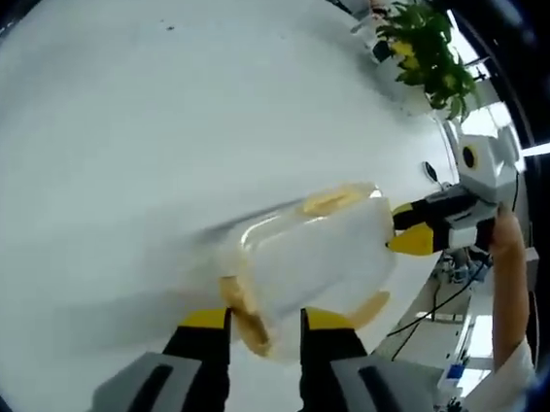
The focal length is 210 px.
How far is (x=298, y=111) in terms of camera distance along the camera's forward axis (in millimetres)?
258

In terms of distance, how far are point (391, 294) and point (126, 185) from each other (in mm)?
416

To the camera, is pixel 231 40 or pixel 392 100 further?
pixel 392 100

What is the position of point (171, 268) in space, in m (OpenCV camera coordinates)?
(-0.087, 0.053, 0.152)

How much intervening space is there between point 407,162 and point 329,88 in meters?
0.276

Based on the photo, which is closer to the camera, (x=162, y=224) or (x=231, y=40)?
(x=162, y=224)

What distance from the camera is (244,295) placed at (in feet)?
0.336

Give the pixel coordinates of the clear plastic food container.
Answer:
(315,256)

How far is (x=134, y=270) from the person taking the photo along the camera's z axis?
0.443 feet

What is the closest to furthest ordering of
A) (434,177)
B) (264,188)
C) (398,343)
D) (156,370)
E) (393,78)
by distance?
(156,370)
(264,188)
(393,78)
(434,177)
(398,343)

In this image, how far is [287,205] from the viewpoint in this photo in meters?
0.220

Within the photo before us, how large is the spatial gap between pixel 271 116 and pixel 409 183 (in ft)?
1.218

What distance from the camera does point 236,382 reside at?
15.3 centimetres

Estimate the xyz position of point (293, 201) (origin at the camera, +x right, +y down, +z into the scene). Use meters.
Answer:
(0.021, -0.005, 0.226)

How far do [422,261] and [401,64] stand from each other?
1.620 feet

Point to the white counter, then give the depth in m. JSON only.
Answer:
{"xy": [154, 128], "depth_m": 0.162}

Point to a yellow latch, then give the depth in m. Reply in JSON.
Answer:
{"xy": [245, 308], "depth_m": 0.105}

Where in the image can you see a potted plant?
[428, 56]

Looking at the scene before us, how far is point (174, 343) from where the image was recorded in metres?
0.061

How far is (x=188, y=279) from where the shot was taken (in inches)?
6.18

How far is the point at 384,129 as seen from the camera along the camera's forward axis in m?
0.388
